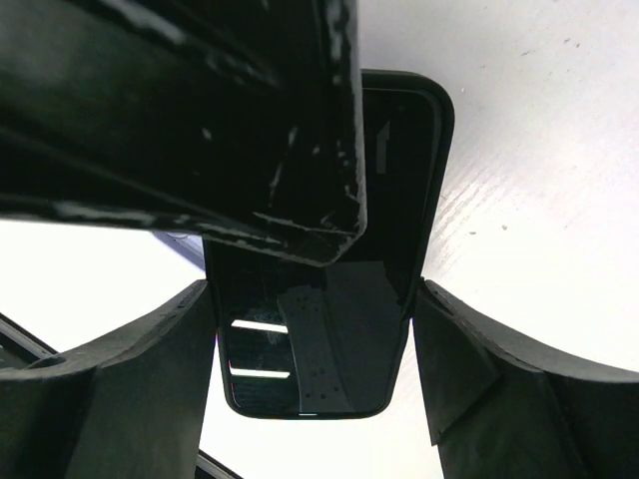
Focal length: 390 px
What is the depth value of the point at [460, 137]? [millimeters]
Roughly 202 mm.

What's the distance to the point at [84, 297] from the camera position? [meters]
Roughly 0.278 m.

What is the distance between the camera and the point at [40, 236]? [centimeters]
Roughly 26.8 cm.

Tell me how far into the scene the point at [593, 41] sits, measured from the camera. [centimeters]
Roughly 17.9 cm.

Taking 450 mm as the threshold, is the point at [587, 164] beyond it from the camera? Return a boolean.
False

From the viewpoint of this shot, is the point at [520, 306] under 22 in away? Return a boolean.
True

